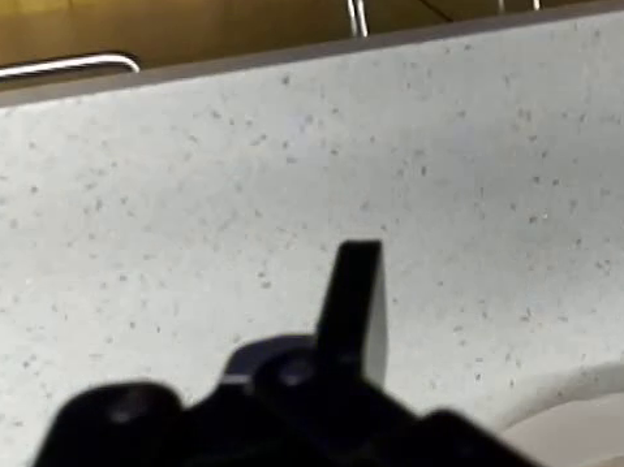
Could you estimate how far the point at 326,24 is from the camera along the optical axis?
777 mm

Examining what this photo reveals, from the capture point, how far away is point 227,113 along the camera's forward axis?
0.335 metres

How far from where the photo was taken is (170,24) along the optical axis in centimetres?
92.1

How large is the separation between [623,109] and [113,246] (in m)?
0.189

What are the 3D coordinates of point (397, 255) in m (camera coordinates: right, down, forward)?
(0.032, 0.008, 0.353)

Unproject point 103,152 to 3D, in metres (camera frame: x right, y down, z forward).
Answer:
(-0.069, -0.028, 0.338)

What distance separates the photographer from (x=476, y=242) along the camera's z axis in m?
0.352

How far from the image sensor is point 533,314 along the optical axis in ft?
1.187

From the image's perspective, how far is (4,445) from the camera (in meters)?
0.368

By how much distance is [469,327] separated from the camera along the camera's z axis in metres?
0.362

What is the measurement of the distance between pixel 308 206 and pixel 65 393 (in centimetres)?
11.0

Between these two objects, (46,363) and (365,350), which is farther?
(46,363)

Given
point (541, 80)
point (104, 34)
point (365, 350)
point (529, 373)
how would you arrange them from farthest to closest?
1. point (104, 34)
2. point (529, 373)
3. point (541, 80)
4. point (365, 350)

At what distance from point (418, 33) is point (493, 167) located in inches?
2.23

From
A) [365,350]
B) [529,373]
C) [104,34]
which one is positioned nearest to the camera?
[365,350]

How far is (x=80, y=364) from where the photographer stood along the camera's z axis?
36.0 cm

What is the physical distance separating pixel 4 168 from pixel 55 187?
17 mm

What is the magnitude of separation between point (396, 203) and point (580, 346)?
3.73 inches

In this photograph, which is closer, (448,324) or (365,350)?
(365,350)

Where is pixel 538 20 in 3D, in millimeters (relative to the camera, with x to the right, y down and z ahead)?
(82, -77, 334)

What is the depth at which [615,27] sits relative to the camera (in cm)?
33.1

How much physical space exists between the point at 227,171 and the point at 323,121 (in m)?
0.038

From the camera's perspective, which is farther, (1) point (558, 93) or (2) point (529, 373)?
(2) point (529, 373)
